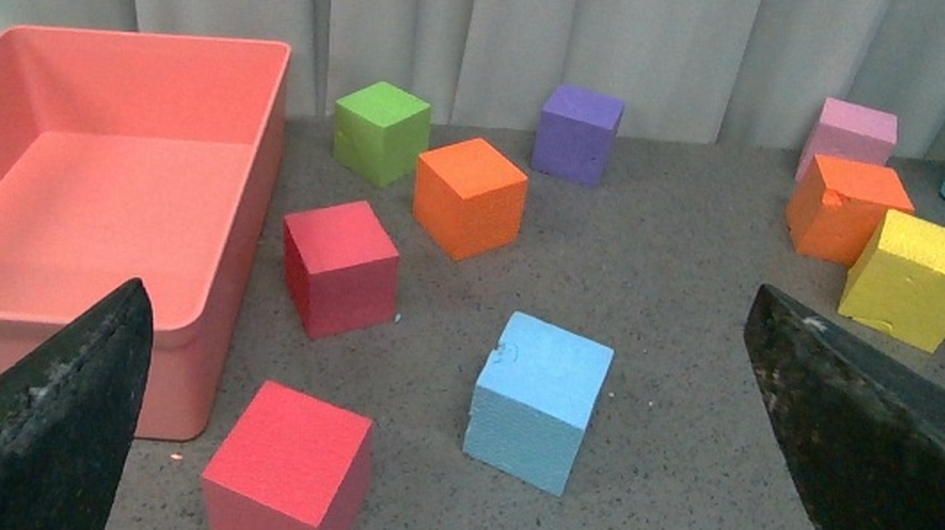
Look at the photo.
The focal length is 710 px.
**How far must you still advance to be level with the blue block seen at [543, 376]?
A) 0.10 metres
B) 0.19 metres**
B

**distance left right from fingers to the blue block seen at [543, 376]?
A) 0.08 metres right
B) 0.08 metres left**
A

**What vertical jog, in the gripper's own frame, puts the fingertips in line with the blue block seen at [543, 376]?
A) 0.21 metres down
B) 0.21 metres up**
A

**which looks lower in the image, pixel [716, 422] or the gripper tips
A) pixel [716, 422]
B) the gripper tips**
A

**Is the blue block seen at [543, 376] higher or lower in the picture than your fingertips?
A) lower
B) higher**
A

